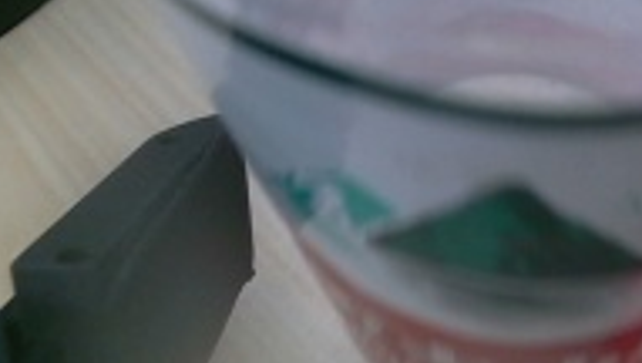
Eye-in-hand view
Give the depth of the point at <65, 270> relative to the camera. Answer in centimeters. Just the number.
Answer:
7.0
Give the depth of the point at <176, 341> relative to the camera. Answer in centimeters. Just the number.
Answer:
8.3
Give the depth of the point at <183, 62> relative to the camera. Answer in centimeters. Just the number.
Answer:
20.5
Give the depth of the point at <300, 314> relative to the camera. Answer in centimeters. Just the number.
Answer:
16.3
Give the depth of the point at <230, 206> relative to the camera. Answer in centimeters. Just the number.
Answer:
9.5
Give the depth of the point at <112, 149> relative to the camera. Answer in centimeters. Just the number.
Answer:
19.5
